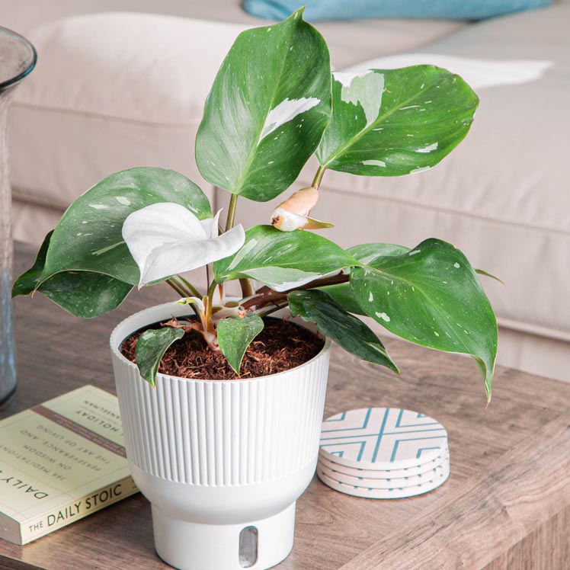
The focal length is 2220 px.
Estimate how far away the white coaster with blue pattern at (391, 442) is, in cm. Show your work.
Edges: (320, 438), (447, 438)
True size ≈ 9.9 cm
Size in pixels = 447 − 320 = 127 px
Distance from the camera = focal length × true size ÷ size in pixels = 2220 × 9.9 ÷ 127 = 173.1 cm
